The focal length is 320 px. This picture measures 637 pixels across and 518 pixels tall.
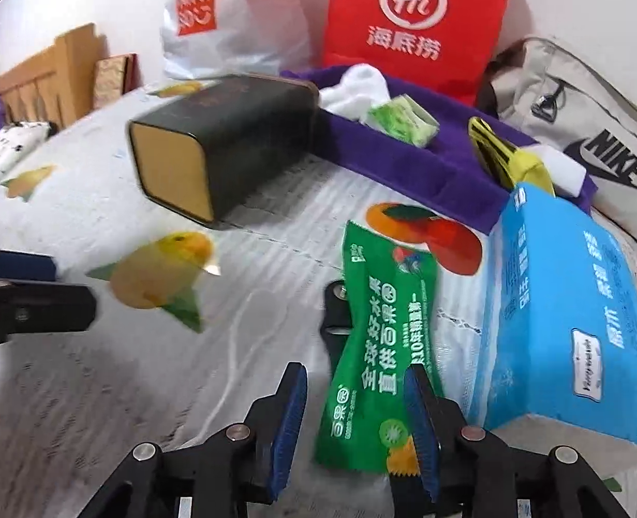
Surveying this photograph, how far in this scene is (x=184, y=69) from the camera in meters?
0.41

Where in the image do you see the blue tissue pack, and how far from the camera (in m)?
(561,322), 0.089 m

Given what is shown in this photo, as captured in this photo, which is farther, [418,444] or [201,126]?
[201,126]

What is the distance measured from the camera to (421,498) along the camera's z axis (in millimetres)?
84

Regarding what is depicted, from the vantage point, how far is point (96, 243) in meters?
0.17

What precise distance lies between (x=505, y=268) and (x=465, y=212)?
76mm

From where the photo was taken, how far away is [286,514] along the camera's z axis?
8.7cm

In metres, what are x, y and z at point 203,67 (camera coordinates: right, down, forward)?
(-0.177, -0.286, 0.392)

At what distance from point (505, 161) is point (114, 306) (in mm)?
264

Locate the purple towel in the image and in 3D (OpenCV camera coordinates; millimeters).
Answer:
(401, 156), at (58, -76, 219)

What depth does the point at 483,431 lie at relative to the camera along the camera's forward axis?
0.07 m

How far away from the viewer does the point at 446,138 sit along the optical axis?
0.32 meters

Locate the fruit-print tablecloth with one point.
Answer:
[90, 405]

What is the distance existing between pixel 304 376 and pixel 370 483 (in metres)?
0.05

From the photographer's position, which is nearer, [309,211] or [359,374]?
[359,374]

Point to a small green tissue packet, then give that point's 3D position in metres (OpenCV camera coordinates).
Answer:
(401,120), at (0.069, -0.123, 0.254)

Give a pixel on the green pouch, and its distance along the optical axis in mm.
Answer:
[380, 348], 127 mm

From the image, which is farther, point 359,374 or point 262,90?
point 262,90

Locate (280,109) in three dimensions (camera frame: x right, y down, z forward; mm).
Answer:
(-27, -98, 192)

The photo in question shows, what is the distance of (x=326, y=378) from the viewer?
129mm

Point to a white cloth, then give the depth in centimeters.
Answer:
(357,84), 29.8 centimeters

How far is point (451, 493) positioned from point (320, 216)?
175mm

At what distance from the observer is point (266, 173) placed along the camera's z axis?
21.5cm
